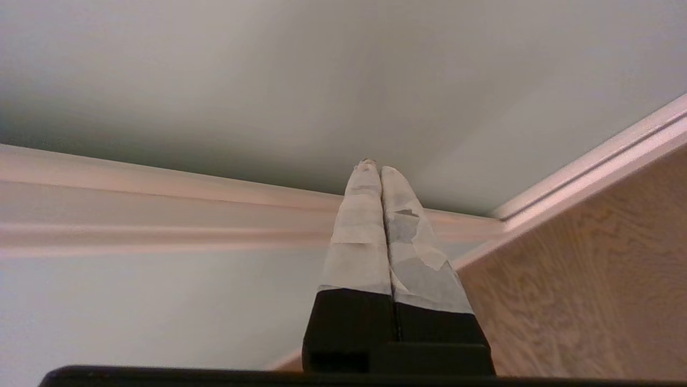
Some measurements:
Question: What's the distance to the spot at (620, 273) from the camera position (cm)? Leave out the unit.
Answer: 58.5

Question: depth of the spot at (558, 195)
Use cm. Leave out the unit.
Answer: 58.4

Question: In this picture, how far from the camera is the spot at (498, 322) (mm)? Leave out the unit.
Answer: 682

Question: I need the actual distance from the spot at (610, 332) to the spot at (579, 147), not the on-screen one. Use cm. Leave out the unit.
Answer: 32.3

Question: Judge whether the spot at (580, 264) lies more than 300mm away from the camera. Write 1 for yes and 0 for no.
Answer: 1

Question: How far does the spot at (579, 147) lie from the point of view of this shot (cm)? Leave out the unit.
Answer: 52.1

